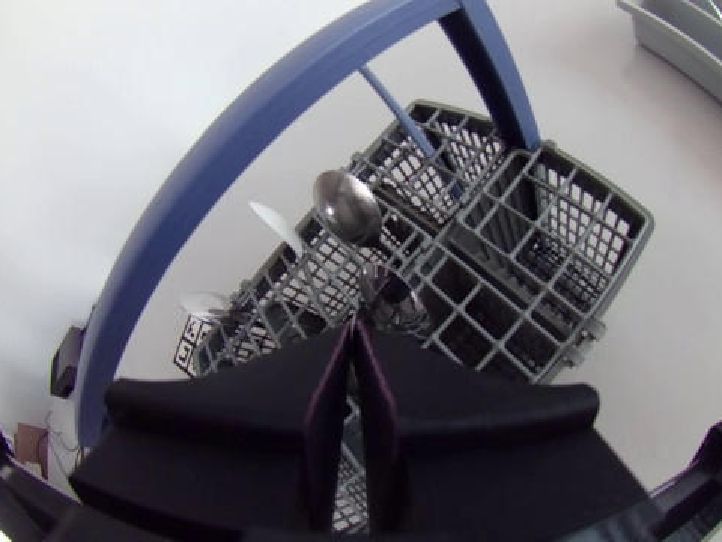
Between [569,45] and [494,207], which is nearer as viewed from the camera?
[494,207]

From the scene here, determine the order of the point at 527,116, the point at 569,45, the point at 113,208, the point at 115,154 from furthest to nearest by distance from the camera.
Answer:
the point at 113,208 → the point at 115,154 → the point at 569,45 → the point at 527,116

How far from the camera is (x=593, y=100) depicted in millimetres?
239

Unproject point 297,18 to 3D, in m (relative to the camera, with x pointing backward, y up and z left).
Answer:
(-0.398, 0.371, 0.094)

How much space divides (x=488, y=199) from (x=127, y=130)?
55.1 cm

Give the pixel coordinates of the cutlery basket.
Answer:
[566,226]

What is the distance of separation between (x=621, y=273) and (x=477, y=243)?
61mm

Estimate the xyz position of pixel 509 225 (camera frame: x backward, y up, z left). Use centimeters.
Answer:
(-13.5, 1.9, -6.3)

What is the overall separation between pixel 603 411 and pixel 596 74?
0.311 m

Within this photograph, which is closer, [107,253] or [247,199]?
[247,199]

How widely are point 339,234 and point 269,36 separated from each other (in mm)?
440

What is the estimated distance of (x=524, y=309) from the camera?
0.115m

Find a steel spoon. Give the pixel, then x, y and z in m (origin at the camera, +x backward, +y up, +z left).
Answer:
(345, 204), at (-0.137, 0.027, 0.006)

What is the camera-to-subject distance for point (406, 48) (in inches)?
16.14

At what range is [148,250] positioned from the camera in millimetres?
69

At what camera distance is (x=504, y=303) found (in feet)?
0.386

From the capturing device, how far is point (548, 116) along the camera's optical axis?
26.1 centimetres

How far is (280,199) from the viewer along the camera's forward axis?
1.353 feet

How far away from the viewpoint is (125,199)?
0.509 m
